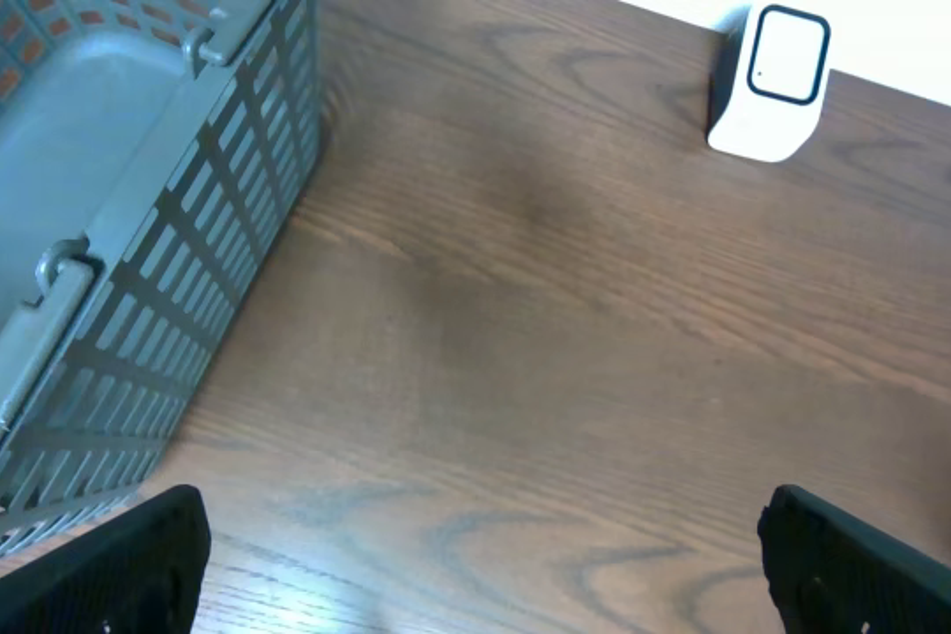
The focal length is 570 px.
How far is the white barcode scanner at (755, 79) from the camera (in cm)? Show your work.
Actual span ~ 10.4 cm
Opposite edges: (715, 69), (823, 96)
Apparent span = sqrt((823 - 715)**2 + (96 - 69)**2) = 111 px
Depth = focal length * actual span / apparent span = 570 * 10.4 / 111 = 53.4 cm
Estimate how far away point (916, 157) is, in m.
0.618
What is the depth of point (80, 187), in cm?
47.6
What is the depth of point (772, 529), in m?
0.091
